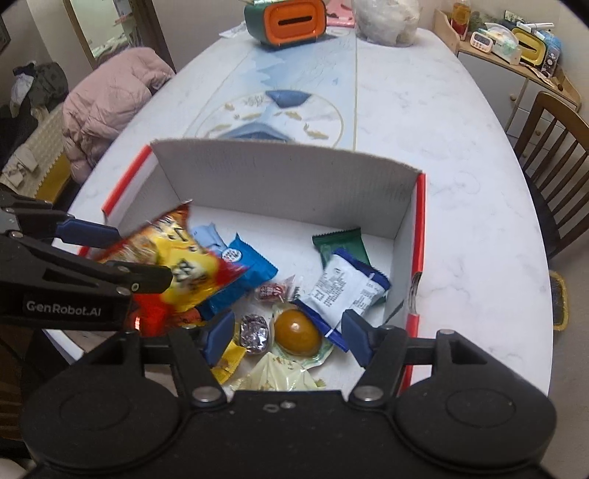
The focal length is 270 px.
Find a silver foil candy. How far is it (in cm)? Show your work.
Position in the image: (254, 334)
Opposite edges: (252, 353), (256, 314)
Span in the image = √((256 - 252)² + (353 - 314)²) = 39 px
Physical span ≈ 3.4 cm
Distance = focal length · physical span / span in the image = 270 · 3.4 / 39 = 23.5 cm
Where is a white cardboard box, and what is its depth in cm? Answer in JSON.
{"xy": [275, 177], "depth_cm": 26.4}
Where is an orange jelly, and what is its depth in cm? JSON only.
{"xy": [296, 331], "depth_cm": 22.7}
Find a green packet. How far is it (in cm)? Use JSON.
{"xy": [340, 243], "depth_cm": 28.5}
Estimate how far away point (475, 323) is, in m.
0.24
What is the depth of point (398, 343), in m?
0.08
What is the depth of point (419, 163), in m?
0.35
